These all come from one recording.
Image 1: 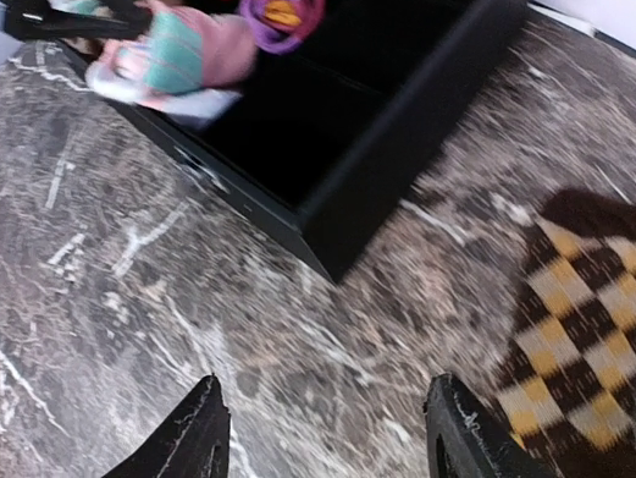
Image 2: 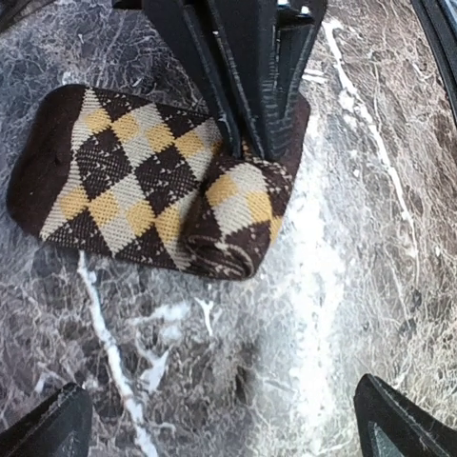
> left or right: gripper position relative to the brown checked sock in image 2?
right
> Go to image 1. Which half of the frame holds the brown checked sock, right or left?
right
